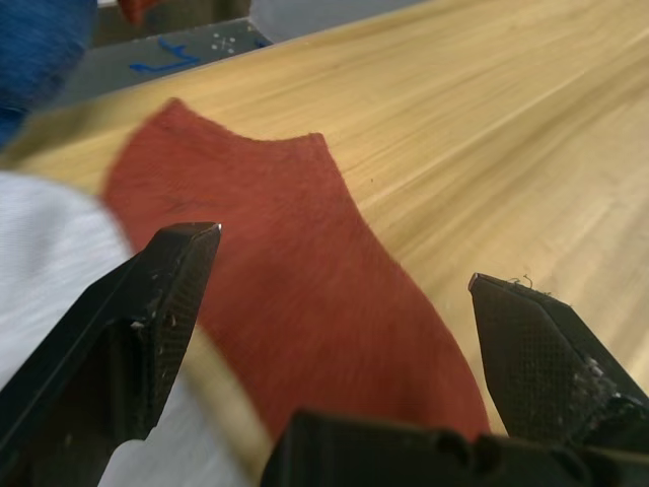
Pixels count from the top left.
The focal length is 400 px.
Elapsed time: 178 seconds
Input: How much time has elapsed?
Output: 178 seconds
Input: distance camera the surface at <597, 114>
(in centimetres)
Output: The camera depth at the surface at <597, 114> is 24.4cm.
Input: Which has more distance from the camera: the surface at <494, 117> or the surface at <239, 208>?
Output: Ranking the surface at <239, 208> and the surface at <494, 117> by depth, the farther comes out as the surface at <494, 117>.
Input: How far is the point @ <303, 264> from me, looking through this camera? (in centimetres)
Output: The point @ <303, 264> appears at a camera distance of 17.3cm.
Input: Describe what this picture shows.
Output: A close-up from a gripper camera shows a flat piece of red fabric lying on a wooden surface, with pale grey fabric beside it, something blue at the upper left, and dark gripper fingers at the bottom.
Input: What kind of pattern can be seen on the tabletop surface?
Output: Streaky wood grain
